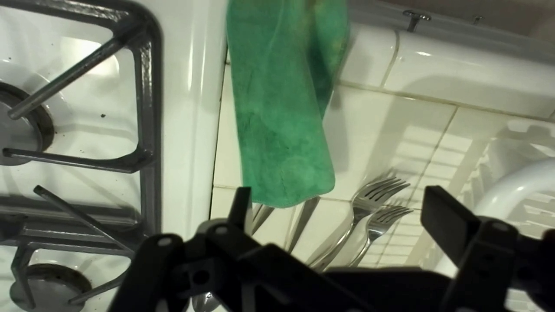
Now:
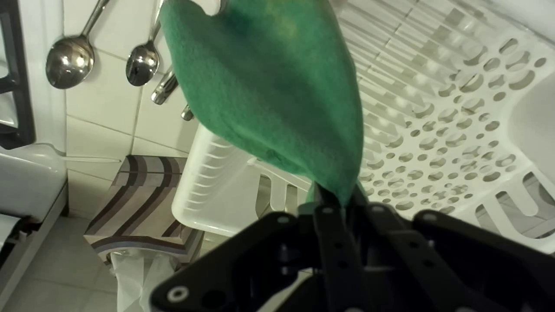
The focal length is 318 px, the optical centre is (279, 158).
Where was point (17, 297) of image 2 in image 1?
out of view
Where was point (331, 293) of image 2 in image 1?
on the gripper
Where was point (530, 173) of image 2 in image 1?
out of view
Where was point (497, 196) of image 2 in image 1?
out of view
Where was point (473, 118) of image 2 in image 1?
out of view
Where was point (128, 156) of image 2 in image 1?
out of view
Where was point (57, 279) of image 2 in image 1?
out of view
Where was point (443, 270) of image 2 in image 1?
on the gripper
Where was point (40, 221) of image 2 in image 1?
out of view
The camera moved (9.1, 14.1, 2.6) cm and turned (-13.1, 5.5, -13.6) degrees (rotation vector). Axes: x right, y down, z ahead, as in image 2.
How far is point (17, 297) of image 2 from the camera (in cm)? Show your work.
Match in image 1: out of view, so can't triangulate
Depth by eye ≈ 46.4 cm
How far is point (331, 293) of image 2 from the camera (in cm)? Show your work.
Match in image 1: it moves with the camera, so can't triangulate
Depth by eye ≈ 7.5 cm
